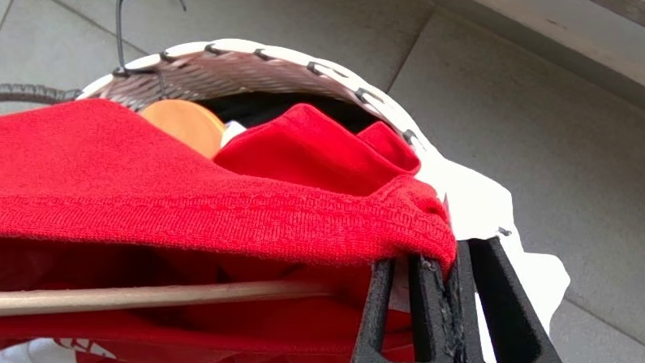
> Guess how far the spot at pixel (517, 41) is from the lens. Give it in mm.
630 mm
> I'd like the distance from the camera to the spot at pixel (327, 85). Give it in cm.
36.5 cm
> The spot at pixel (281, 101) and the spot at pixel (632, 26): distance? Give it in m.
0.286 m
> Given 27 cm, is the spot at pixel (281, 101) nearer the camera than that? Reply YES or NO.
NO
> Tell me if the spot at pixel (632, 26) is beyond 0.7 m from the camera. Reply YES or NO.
NO
